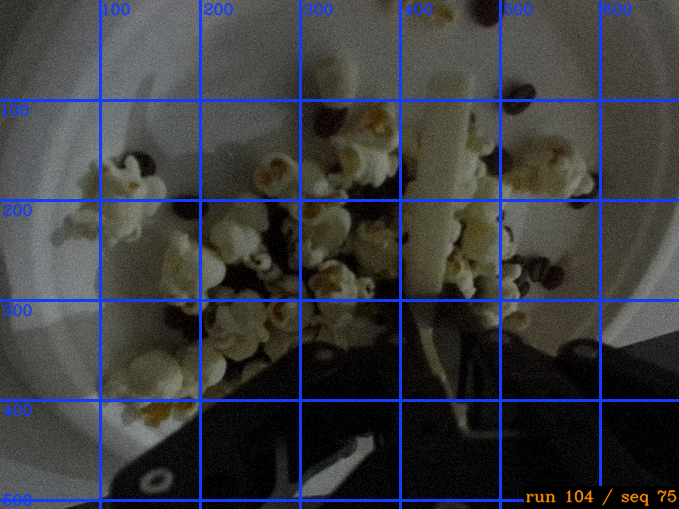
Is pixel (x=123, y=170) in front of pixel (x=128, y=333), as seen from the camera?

Yes

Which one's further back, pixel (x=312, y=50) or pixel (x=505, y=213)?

pixel (x=505, y=213)

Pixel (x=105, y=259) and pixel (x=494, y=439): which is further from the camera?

pixel (x=105, y=259)

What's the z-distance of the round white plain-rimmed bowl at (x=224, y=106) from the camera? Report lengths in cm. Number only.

13.3

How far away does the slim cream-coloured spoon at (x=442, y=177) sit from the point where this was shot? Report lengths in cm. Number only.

13.7

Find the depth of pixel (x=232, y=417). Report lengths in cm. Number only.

9.8

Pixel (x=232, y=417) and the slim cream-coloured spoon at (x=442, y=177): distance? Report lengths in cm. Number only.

8.0

